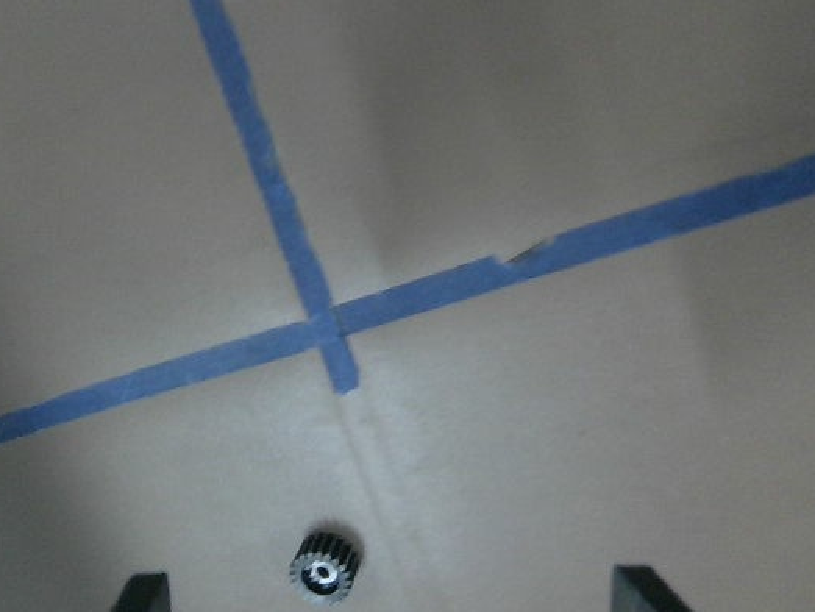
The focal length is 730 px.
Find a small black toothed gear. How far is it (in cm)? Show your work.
Pixel: (323, 565)
Edge pixels: (296, 554), (353, 583)
Span in the image = √((353 − 296)² + (583 − 554)²) = 64 px
Actual span ≈ 2.2 cm
Depth = focal length × actual span / span in the image = 730 × 2.2 / 64 = 25.1 cm
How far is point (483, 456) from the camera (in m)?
0.232
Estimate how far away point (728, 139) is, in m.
0.187
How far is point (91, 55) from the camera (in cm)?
22.3
